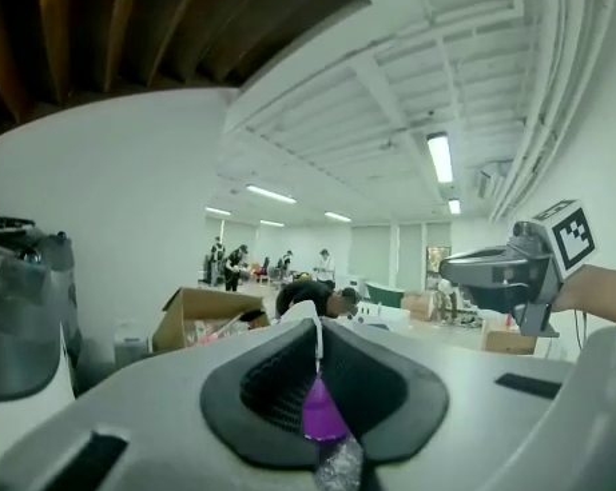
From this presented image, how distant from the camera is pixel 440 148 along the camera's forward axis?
1.601 metres

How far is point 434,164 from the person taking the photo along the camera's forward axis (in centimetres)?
192.3

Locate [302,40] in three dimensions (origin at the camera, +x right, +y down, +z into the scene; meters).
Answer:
(-0.039, -1.270, 0.884)

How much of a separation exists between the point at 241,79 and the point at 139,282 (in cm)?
175.7

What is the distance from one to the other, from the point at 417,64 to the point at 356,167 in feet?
6.472

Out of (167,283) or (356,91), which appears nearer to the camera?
(167,283)

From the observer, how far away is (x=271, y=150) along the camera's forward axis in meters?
2.576

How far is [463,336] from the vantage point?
304.3 cm

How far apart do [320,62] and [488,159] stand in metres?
2.653

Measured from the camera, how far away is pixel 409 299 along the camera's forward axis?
14.722 feet

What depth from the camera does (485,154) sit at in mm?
1959

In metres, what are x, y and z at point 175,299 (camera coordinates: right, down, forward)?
(-0.630, 0.273, 0.871)

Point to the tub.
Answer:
(324,412)

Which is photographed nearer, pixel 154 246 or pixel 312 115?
pixel 154 246

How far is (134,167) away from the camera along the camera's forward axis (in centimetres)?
96.9

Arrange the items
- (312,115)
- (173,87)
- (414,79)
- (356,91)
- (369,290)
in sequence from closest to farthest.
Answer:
(173,87) → (414,79) → (356,91) → (312,115) → (369,290)

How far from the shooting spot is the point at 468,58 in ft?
2.763

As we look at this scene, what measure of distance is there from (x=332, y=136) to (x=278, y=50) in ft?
4.308
